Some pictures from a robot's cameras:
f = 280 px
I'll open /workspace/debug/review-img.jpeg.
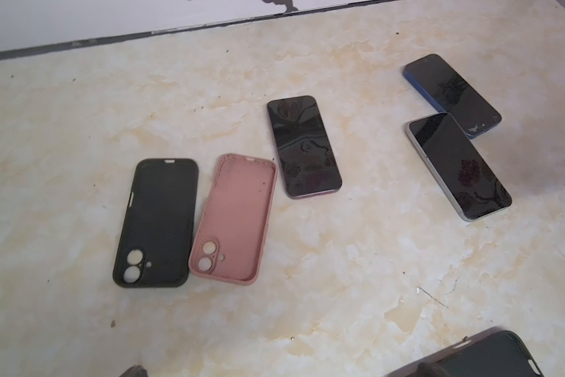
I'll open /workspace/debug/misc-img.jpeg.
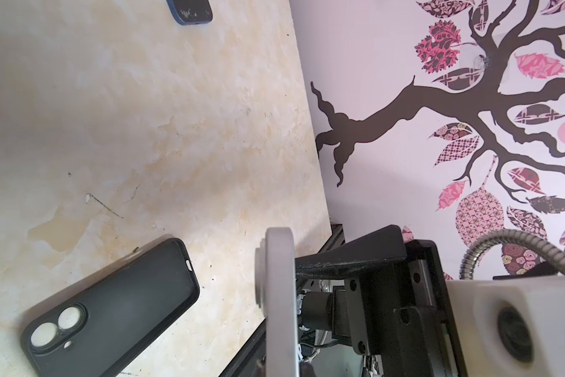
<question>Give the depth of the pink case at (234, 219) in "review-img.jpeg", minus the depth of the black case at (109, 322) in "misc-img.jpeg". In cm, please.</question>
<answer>8.4 centimetres</answer>
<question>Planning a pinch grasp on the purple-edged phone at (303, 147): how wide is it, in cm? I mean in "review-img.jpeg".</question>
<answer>6.9 centimetres</answer>
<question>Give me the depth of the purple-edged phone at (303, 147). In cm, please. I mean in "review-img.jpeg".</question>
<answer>36.5 centimetres</answer>
